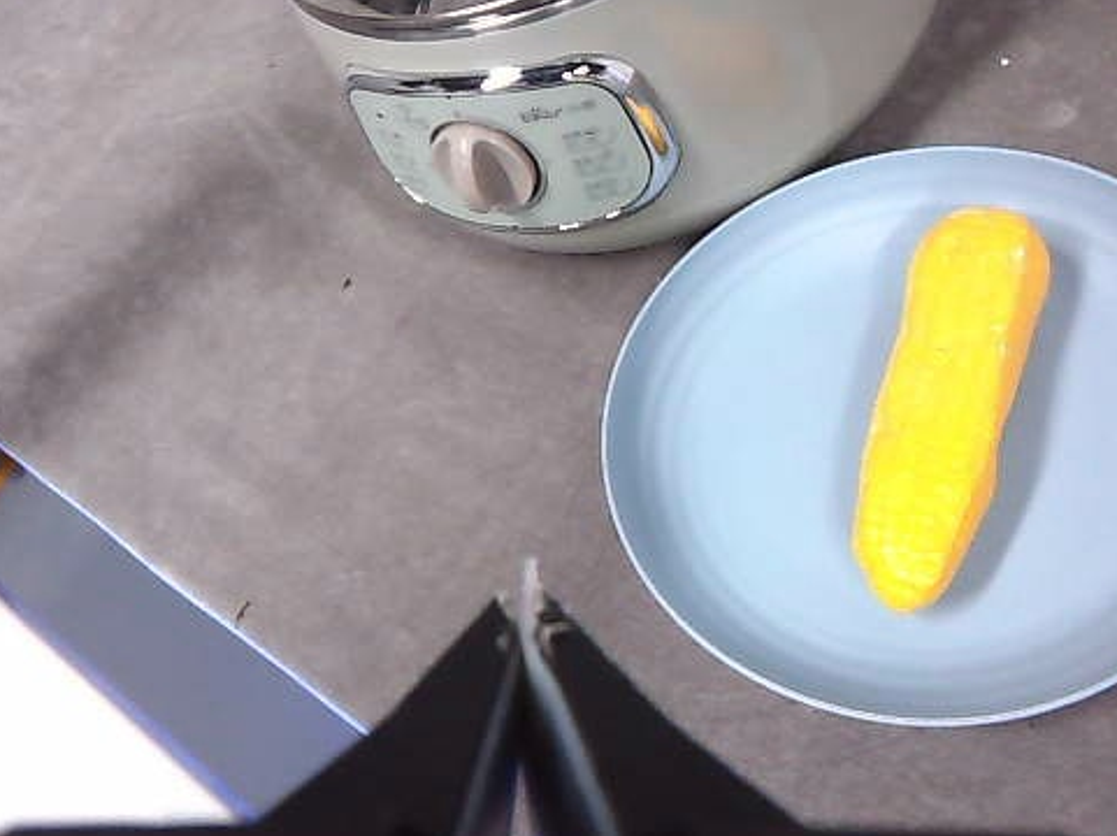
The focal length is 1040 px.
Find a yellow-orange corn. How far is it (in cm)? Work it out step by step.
Pixel: (953, 407)
Edge pixels: (891, 606), (997, 207)
Apparent size = √((997 − 891)² + (606 − 207)²) = 413 px
Physical size ≈ 13.1 cm
Distance = focal length × physical size / apparent size = 1040 × 13.1 / 413 = 33.0 cm
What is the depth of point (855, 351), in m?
0.36
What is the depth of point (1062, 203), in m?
0.35
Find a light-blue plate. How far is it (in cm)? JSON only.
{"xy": [739, 449], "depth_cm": 36.4}
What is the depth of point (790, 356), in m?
0.37
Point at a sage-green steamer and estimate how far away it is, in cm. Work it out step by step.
Pixel: (786, 75)
Edge pixels: (326, 59), (906, 59)
Apparent size = 906 − 326 = 580 px
Physical size ≈ 20.7 cm
Distance = focal length × physical size / apparent size = 1040 × 20.7 / 580 = 37.1 cm
